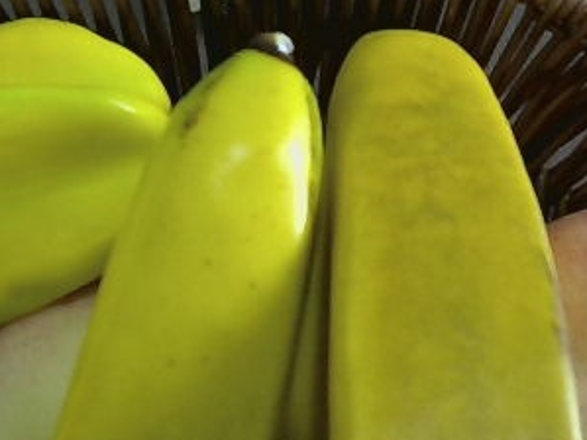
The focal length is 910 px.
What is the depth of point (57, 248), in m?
0.186
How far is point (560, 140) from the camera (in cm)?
23.9
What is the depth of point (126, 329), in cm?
14.4
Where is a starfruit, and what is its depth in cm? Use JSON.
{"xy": [36, 189], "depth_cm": 18.5}
